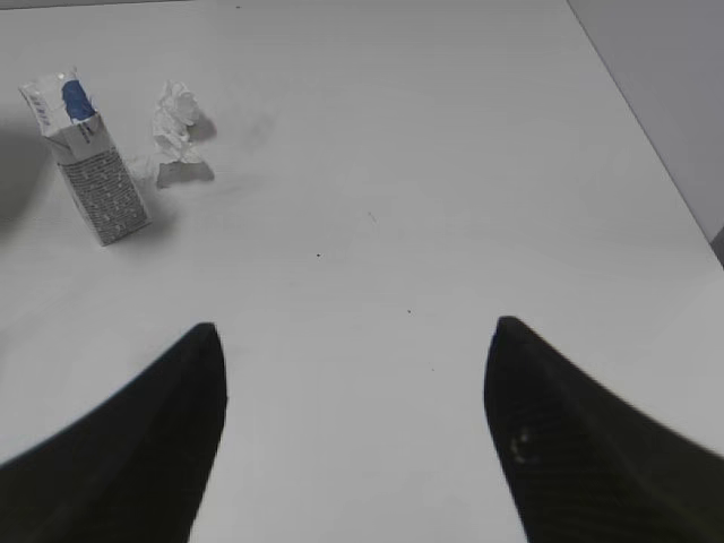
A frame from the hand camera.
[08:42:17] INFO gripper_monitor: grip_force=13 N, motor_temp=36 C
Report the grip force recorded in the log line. The recorded grip force is 13 N.
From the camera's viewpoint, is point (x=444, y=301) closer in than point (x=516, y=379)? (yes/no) no
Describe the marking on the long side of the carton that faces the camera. It is covered with rows of small dark print on a pale background.
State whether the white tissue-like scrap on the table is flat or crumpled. The white scrap is crumpled.
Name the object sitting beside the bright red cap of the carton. The carton's cap is blue rather than red, and a crumpled white scrap lies beside it.
